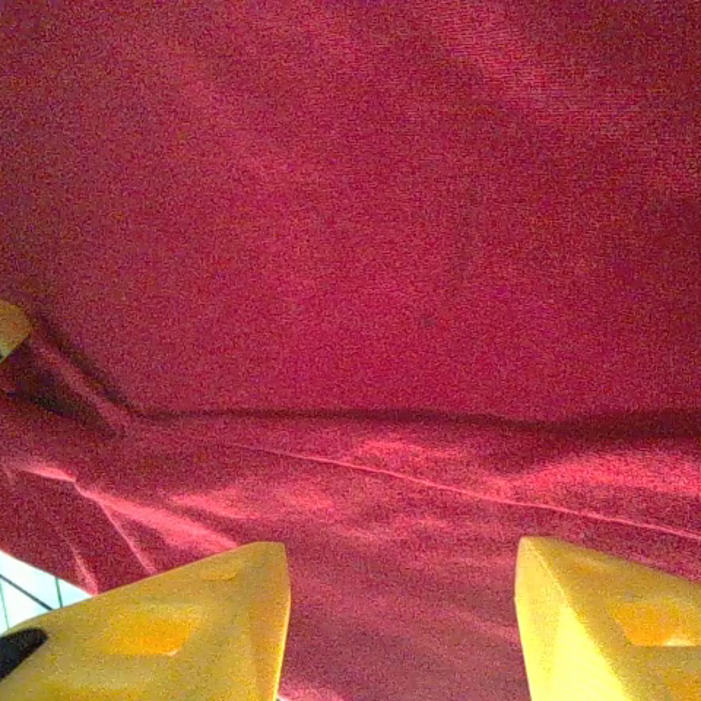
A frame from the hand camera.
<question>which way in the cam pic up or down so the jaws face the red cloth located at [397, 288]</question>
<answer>Up</answer>
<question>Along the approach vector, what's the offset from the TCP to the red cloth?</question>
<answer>0.09 meters</answer>
